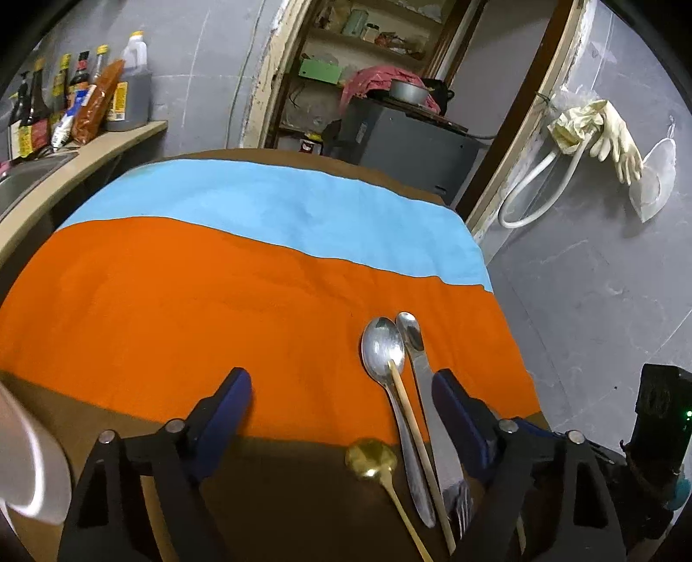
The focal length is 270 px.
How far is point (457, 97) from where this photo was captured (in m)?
1.09

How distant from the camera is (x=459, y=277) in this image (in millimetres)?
278

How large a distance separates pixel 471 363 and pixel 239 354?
181mm

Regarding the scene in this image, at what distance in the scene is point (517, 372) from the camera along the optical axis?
0.22 metres

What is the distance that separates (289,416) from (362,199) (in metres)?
0.26

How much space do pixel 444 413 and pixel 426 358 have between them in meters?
0.09

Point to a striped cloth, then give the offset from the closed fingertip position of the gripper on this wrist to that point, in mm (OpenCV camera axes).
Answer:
[216, 281], offset (-85, -48, 38)

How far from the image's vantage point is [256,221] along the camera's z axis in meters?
0.22

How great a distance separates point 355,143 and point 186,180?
37.15 inches

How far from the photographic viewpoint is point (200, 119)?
0.45 metres

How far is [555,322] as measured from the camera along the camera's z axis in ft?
1.81

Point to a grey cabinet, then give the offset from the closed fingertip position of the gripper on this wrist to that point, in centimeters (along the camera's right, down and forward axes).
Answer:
(407, 138), offset (24.7, -65.1, 72.4)

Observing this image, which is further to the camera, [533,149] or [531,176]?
[533,149]

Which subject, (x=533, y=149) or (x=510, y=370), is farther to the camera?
(x=533, y=149)

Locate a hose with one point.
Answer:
(576,160)

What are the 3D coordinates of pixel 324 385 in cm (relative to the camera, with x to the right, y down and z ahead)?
(-1.0, 4.9, 15.0)

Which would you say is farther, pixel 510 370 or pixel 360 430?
pixel 510 370

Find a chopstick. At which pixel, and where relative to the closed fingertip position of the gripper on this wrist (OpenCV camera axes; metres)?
(415, 432), offset (0.044, 0.043, 0.010)

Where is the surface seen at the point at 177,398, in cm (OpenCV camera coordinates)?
(-8.6, 5.1, 11.4)

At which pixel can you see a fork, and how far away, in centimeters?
(461, 506), 11.1 centimeters

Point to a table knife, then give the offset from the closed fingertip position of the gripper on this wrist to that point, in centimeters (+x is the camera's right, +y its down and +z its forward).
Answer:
(413, 342), offset (5.4, -0.4, 6.5)

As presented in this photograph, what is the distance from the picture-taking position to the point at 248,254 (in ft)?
0.64

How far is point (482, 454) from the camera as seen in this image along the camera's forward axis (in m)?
0.07
